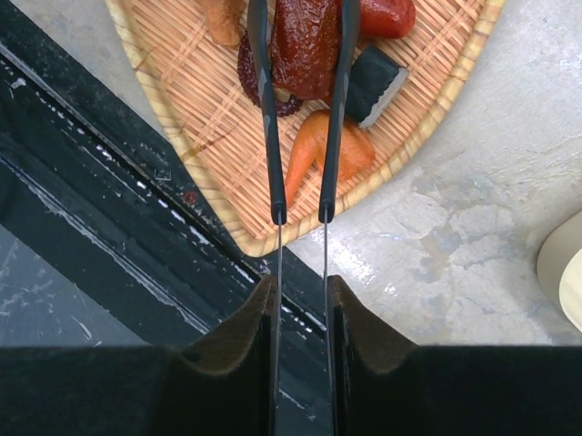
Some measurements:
The point at (22, 202) is how far from the camera in centimetres?
31.7 cm
The point at (5, 232) — depth in centimetres?
32.7 cm
Can you estimate how far the point at (528, 252) is from the point at (139, 141) in centimetres?
29.9 cm
Quick one: the point at (386, 108) nearer the lens than the point at (395, 241)?
yes
